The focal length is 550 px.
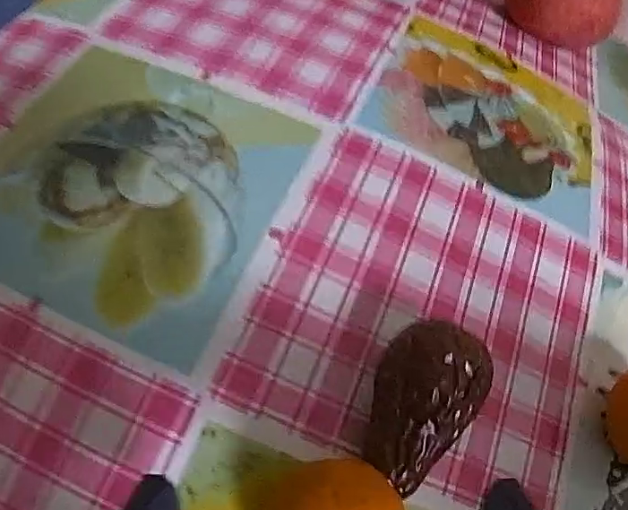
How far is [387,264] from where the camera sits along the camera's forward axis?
0.194m

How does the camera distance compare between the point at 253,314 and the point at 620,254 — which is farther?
the point at 620,254

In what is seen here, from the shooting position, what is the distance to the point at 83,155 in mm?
190

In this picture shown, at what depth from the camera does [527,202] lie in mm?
225

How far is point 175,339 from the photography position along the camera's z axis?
16.2 centimetres

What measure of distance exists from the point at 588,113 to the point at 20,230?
290 millimetres

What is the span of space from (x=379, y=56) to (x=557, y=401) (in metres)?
0.173

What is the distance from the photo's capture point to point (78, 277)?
6.50 inches

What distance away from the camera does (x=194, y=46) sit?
23.0 centimetres

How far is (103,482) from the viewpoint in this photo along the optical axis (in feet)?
0.442

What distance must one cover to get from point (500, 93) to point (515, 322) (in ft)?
0.421

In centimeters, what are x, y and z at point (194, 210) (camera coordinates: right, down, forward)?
(-4.1, -1.6, 18.8)

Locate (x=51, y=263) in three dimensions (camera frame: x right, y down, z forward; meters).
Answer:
(-0.085, 0.001, 0.165)

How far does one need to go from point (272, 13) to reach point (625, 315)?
21.4 centimetres

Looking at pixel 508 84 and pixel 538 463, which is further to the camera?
pixel 508 84

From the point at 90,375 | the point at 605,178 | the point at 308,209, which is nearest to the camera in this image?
the point at 90,375

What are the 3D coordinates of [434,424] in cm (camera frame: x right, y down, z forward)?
(3.3, 4.6, 14.3)

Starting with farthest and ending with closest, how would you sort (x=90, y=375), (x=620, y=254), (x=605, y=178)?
(x=605, y=178)
(x=620, y=254)
(x=90, y=375)

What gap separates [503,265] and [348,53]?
4.80 inches

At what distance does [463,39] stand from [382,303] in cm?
18.1

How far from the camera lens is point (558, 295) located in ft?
0.673

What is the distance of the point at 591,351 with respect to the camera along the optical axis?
0.644ft

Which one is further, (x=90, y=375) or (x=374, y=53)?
(x=374, y=53)
